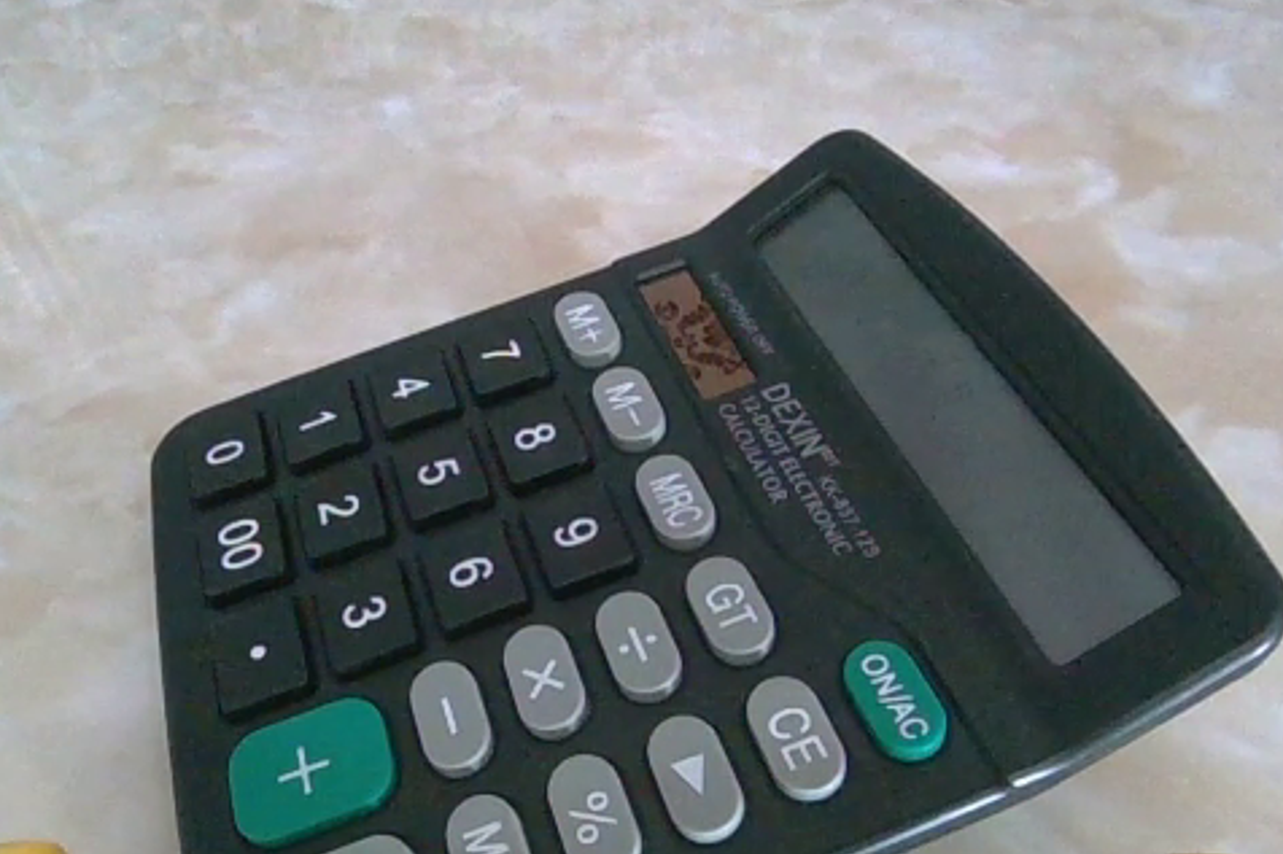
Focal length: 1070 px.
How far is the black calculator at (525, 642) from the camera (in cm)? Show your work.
Real span ≈ 14.8 cm
Endpoints: (173, 797), (1132, 378)
Span in the image = √((1132 − 173)² + (797 − 378)²) = 1047 px
Distance from the camera = focal length × real span ÷ span in the image = 1070 × 14.8 ÷ 1047 = 15.1 cm
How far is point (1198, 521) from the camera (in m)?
0.136
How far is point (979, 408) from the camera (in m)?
0.156
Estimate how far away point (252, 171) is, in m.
0.272
